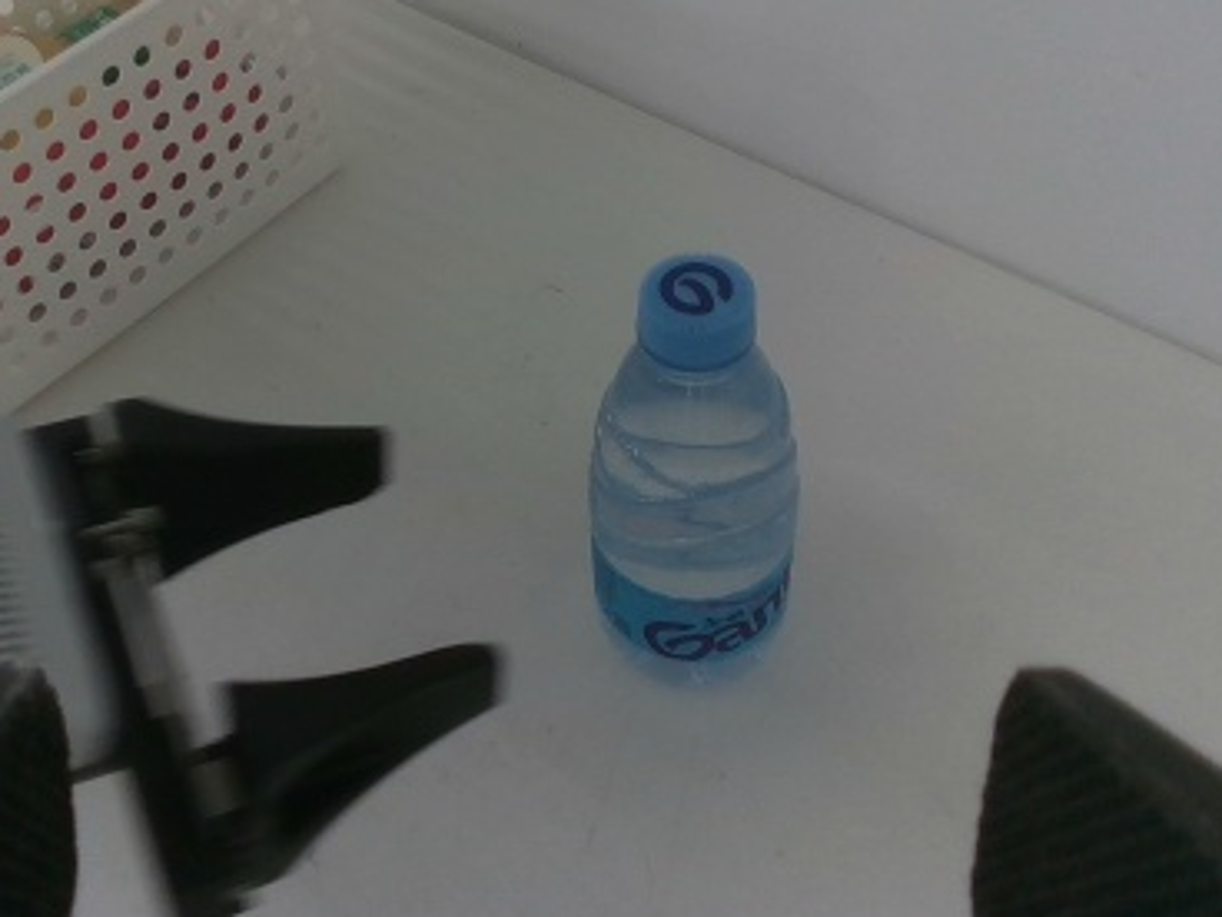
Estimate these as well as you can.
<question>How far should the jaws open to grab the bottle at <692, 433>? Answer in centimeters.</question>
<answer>6.0 centimeters</answer>
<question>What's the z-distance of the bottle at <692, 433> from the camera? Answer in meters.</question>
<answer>0.430 meters</answer>
